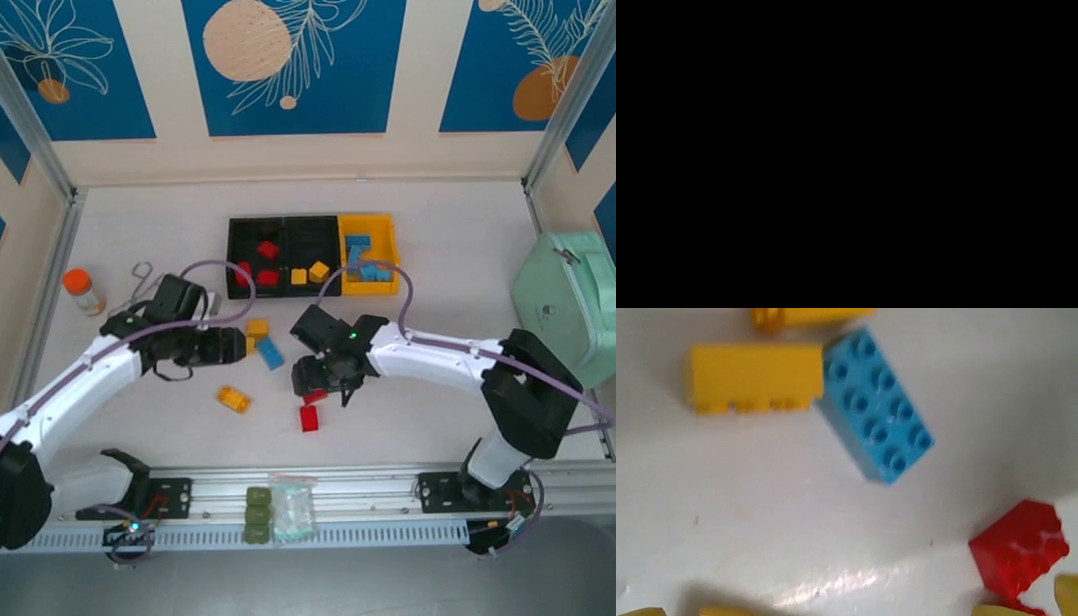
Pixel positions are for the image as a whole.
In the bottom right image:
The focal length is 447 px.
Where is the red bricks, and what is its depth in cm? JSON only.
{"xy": [1017, 548], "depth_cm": 23.1}
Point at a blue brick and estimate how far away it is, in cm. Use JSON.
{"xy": [878, 420], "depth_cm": 19.2}
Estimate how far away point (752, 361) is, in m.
0.16
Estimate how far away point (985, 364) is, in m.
0.24
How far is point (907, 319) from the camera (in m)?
0.22
